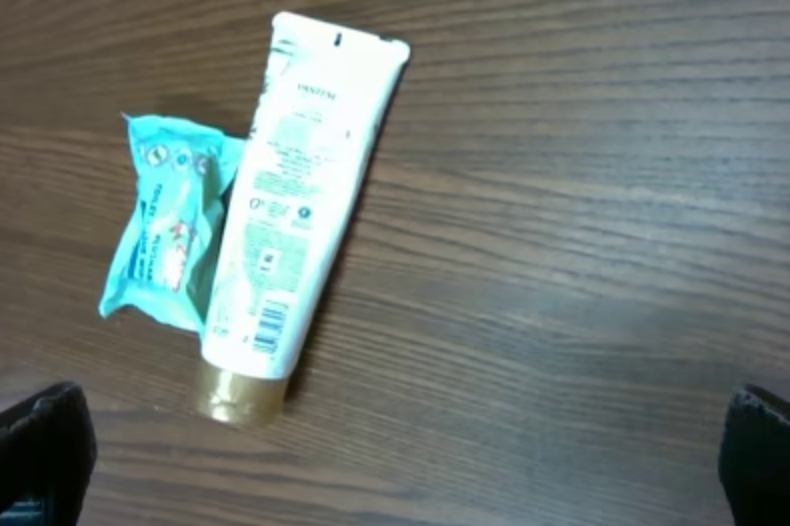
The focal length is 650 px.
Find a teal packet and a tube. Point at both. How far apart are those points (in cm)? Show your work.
Teal packet: pixel (171, 217), depth: about 36.2 cm
Tube: pixel (295, 207), depth: about 33.8 cm
Difference in the image plane: about 7.4 cm
Depth difference = 36.2 - 33.8 = 2.4 cm
Straight-line distance = sqrt(difference in the image plane^2 + depth difference^2) = sqrt(7.4^2 + 2.4^2) = 7.8 cm
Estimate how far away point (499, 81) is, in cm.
33.6
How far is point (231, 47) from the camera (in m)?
0.40
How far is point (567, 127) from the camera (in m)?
0.32
